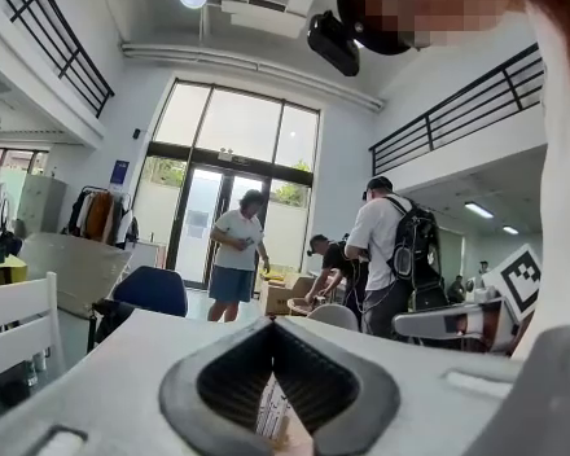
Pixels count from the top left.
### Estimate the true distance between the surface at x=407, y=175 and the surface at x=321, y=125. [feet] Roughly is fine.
7 ft

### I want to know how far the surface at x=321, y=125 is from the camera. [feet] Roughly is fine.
14 ft

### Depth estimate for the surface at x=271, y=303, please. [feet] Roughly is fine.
9 ft

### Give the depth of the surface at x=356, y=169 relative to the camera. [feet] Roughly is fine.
14 ft

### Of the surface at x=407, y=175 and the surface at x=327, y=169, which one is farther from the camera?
the surface at x=327, y=169

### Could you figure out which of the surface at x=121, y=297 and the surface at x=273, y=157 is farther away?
the surface at x=273, y=157

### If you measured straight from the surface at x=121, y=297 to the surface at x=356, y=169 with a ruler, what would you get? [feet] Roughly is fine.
15 ft

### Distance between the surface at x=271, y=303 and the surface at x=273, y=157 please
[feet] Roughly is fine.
9 ft

